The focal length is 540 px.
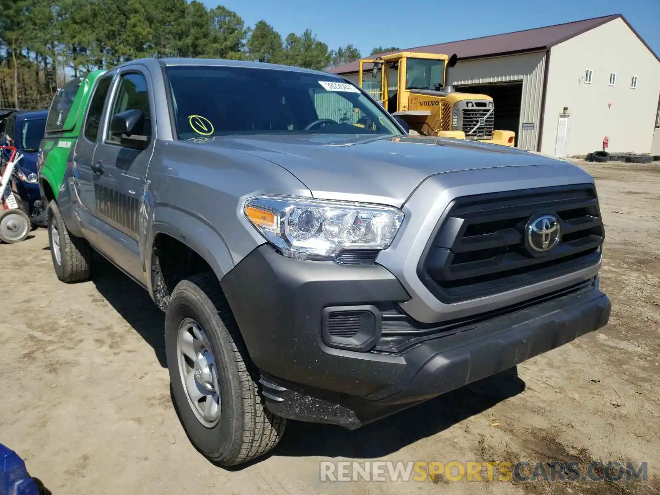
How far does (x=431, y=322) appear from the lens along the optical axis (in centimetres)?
206

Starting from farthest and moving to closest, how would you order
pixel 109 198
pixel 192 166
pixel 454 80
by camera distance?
pixel 454 80, pixel 109 198, pixel 192 166

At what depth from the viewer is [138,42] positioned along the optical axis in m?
38.3

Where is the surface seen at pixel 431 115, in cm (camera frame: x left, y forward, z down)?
(-257, 1361, -336)

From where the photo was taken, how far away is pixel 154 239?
2.87 meters

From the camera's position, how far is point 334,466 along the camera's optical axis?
2644 mm

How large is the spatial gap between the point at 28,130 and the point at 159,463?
25.3 feet

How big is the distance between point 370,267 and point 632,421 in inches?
81.5

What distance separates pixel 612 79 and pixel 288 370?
32.1m

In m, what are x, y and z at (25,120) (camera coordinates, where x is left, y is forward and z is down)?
(4.85, 8.54, -2.01)

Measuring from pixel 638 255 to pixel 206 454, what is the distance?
6042mm

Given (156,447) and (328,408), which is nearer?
(328,408)

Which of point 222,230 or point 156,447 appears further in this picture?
point 156,447

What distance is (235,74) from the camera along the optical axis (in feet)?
11.7

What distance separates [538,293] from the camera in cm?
243

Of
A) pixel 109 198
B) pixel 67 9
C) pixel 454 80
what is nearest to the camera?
pixel 109 198

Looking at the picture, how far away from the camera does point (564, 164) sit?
8.66 feet

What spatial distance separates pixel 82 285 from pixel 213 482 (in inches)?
144

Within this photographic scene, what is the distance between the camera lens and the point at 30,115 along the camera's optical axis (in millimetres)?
8674

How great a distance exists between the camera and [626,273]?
5813mm

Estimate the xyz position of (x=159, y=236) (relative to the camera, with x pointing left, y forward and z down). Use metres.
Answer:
(0.91, 2.86, -0.06)

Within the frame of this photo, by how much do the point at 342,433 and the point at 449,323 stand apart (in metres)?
1.15

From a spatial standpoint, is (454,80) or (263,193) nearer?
(263,193)
